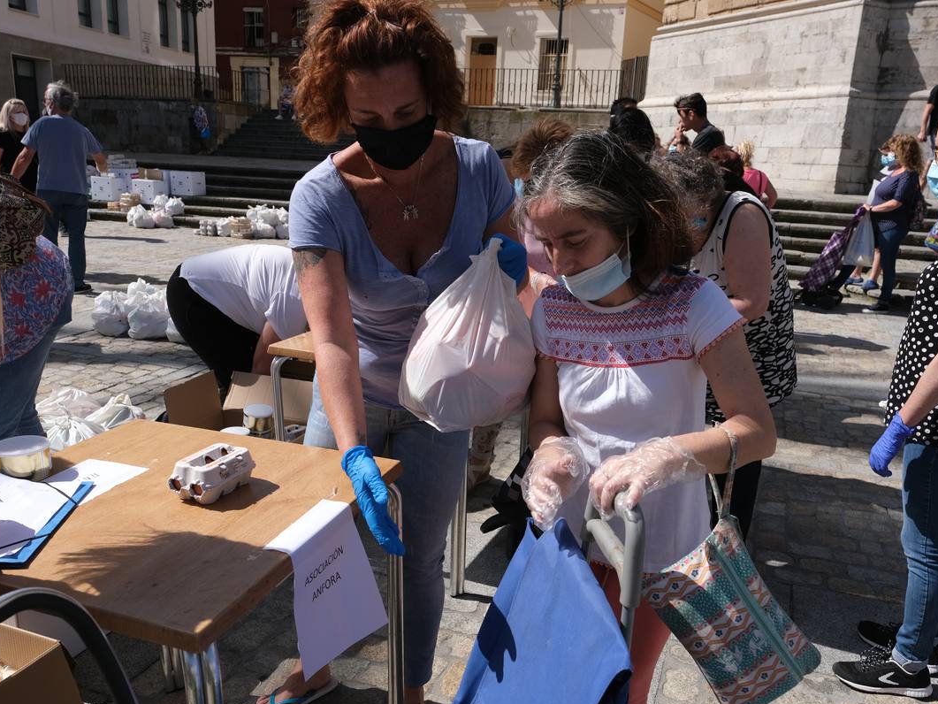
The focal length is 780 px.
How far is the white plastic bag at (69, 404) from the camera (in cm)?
407.0
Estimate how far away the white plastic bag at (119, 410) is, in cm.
376.6
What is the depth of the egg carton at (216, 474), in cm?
180.3
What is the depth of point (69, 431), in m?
3.56
